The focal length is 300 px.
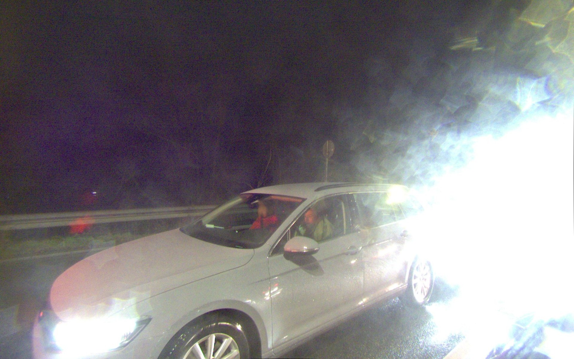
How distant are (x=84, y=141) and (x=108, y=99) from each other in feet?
7.02

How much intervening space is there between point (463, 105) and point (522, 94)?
720cm

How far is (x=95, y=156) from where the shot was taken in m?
14.8

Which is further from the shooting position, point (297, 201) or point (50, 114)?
point (50, 114)

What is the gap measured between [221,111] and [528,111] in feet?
121

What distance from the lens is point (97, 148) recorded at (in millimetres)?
12099

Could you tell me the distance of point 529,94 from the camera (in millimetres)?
40467

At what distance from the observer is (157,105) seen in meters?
14.4

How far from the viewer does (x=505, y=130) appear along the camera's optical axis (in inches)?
1402

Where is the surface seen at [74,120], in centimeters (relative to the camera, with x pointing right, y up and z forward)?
(-917, 236, 1305)

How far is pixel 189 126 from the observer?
58.9 ft

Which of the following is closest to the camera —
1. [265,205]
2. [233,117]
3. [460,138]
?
[265,205]

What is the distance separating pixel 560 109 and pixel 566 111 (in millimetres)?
825

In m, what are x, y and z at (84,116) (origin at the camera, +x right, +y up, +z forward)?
(-9.16, 2.62, 13.69)

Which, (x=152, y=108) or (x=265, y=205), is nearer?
(x=265, y=205)

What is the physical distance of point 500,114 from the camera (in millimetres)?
41121

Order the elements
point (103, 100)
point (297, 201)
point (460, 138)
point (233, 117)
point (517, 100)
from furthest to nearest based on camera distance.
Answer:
point (517, 100) > point (460, 138) > point (233, 117) > point (103, 100) > point (297, 201)

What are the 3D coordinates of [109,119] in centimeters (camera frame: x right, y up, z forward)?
(-840, 263, 1438)

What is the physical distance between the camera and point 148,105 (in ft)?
46.3

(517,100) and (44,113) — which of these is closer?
(44,113)

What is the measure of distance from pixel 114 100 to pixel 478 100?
48.5 meters

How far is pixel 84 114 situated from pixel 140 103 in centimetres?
247

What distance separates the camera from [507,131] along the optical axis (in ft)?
120
